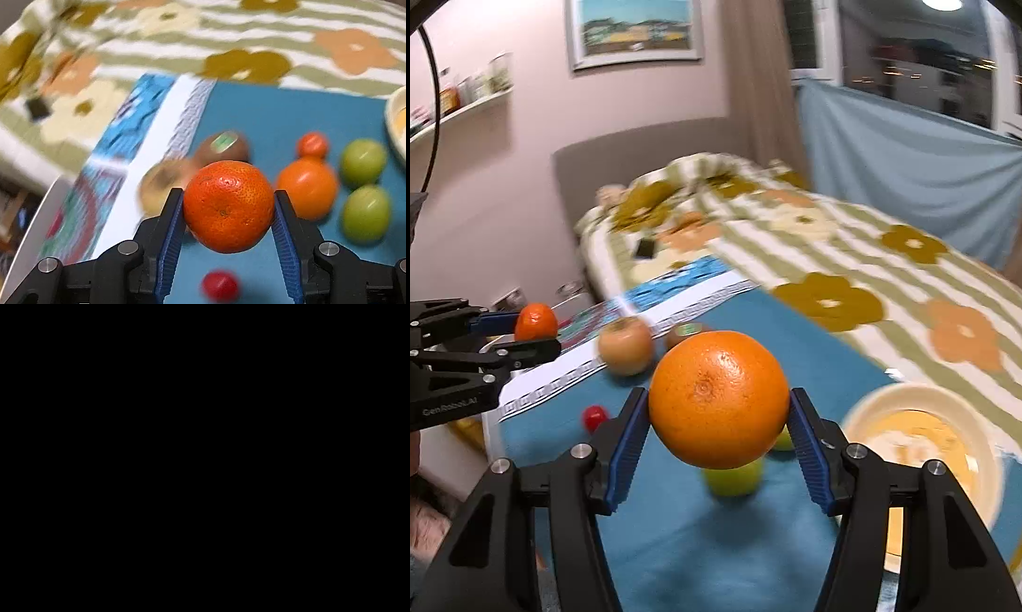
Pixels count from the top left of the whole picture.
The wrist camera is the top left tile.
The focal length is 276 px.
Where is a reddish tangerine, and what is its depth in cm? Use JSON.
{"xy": [229, 207], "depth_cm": 9.4}
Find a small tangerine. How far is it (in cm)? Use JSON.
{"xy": [312, 144], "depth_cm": 29.3}
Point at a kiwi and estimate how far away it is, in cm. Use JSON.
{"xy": [223, 145], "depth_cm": 29.0}
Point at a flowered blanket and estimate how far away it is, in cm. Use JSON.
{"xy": [231, 32], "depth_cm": 92.6}
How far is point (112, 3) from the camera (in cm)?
113.2
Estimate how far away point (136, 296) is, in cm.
6.1
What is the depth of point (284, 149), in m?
0.329
